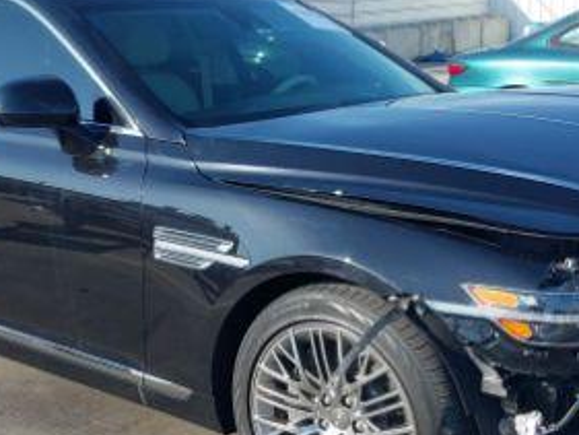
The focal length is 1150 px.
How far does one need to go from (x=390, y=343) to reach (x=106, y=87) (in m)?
1.44

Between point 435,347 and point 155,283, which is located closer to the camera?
point 435,347

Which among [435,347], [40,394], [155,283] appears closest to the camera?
[435,347]

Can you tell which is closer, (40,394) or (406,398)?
(406,398)

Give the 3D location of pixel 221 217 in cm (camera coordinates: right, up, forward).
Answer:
(-21, 0, 360)

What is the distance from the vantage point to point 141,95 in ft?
13.0

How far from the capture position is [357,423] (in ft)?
11.1

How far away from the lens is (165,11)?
448 centimetres

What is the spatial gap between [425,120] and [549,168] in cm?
59

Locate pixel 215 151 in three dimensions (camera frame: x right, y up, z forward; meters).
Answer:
(-0.24, 0.21, 3.72)

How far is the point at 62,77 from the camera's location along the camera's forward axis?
4125 millimetres

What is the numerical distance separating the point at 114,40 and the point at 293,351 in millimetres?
1407

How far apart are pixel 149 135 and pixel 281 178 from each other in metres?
0.57

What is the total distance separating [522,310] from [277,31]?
2.05 m

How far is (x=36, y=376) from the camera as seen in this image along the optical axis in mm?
5032

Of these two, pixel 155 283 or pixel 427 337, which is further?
pixel 155 283

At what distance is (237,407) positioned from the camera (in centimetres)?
364

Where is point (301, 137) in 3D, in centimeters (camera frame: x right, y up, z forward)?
(4, 26, 372)

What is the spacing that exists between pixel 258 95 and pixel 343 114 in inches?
13.7

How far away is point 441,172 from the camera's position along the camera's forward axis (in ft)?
11.0

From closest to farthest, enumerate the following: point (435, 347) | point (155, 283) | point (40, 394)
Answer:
point (435, 347)
point (155, 283)
point (40, 394)

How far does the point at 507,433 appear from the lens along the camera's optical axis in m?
3.12

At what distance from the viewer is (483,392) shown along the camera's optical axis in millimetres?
3148
